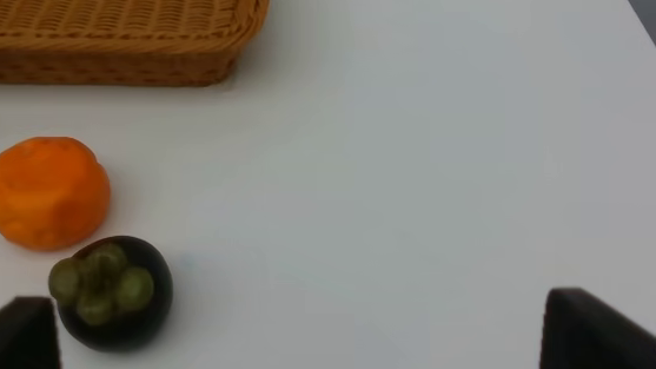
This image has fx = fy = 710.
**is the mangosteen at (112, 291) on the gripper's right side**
no

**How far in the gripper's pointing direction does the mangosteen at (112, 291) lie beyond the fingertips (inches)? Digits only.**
8.7

